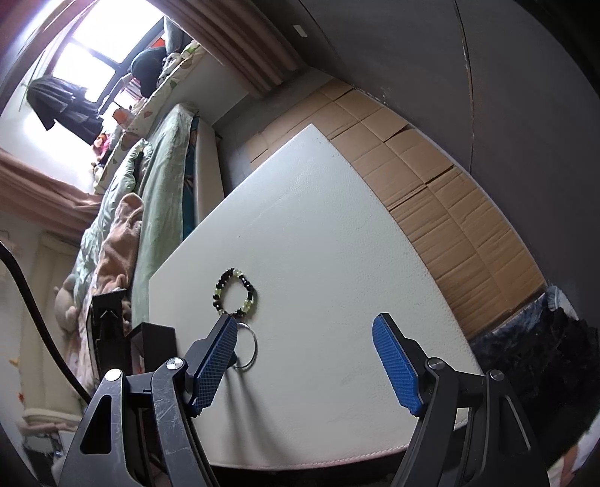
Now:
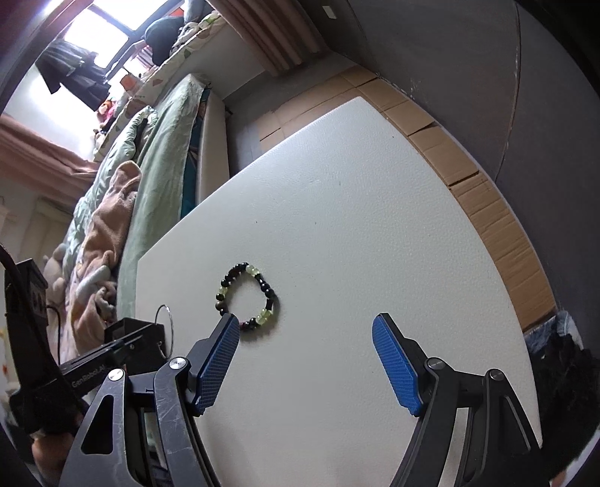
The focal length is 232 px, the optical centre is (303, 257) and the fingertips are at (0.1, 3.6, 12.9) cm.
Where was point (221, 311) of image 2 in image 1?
[217, 307]
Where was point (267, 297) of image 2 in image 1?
[248, 290]
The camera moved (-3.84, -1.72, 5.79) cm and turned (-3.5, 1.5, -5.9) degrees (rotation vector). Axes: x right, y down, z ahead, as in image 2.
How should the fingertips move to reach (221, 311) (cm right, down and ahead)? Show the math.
In image 1: (217, 307)
Lens distortion: small
With the camera's turn undone = (217, 307) rotated by (3.5, -1.5, 5.9) degrees = (207, 283)
Parallax in y = 283 − 311 = -28 px
Pixels from centre = 283 − 257 = 26 px
Depth = (focal length × move down − pixels from centre × move ahead) ÷ parallax = (232 × (-1.72) − 26 × 5.79) ÷ (-28) = (-399.04 − 150.54) ÷ (-28) = -549.58 ÷ (-28) = 19.6 cm
Right of the camera ≈ -7.4 cm
Down from the camera ≈ 4.8 cm
From the fingertips = (right, down, depth) − fingertips = (-7.4, 4.8, 19.6) − (0.1, 3.6, 12.9) = (-7.5, 1.2, 6.7) cm
Between the fingers? no
